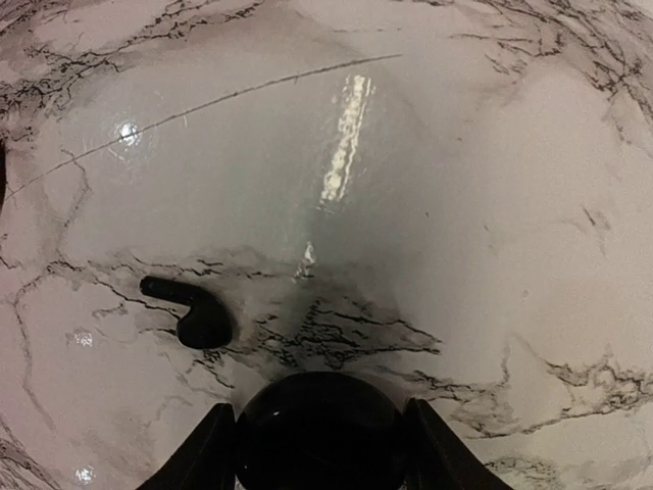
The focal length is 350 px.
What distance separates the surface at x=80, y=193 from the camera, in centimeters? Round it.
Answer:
10 centimeters
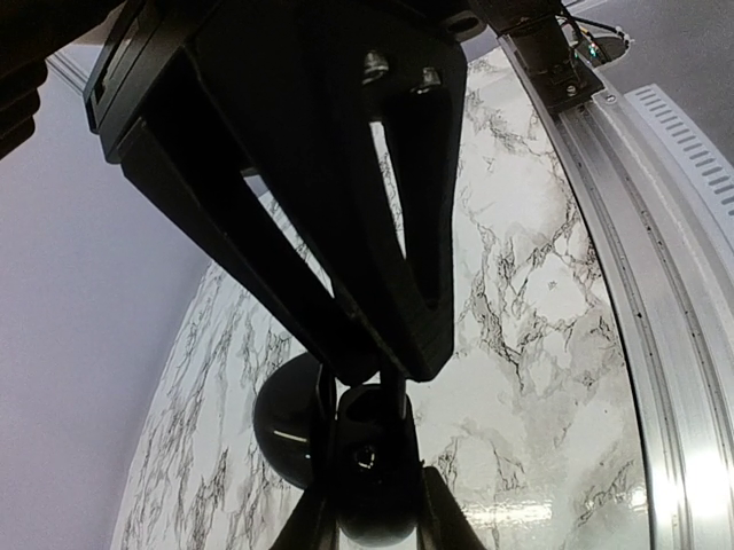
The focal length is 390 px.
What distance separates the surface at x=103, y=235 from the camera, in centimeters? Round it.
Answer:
64 centimeters
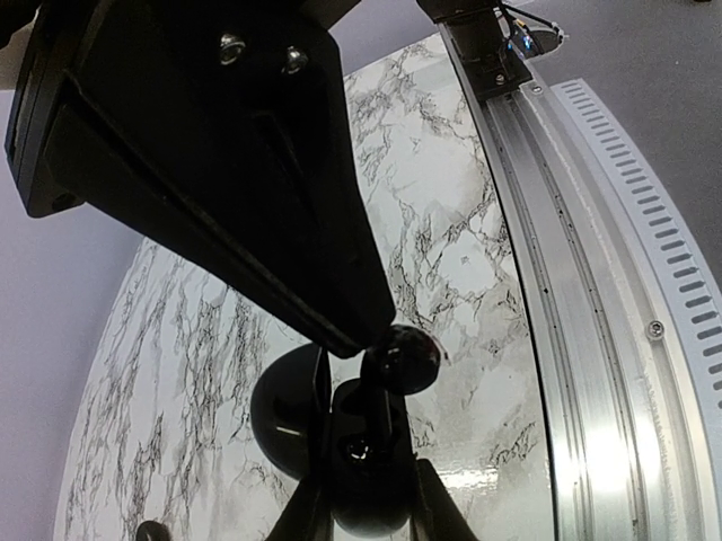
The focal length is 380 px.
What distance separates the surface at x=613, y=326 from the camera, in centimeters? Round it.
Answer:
19 centimeters
